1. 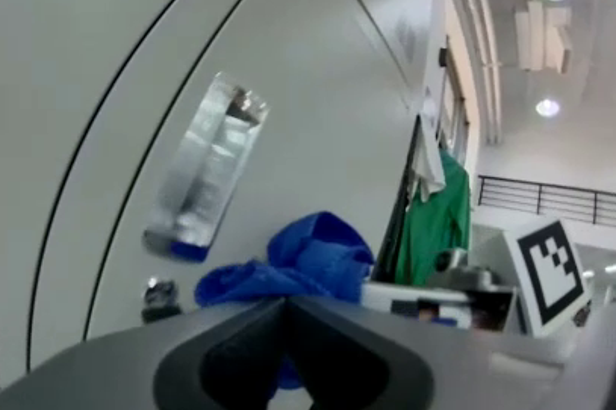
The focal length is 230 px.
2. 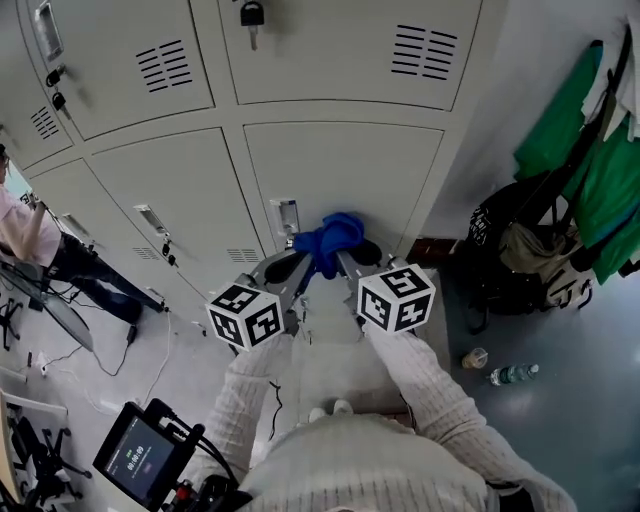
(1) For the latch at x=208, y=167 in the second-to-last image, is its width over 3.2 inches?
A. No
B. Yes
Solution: A.
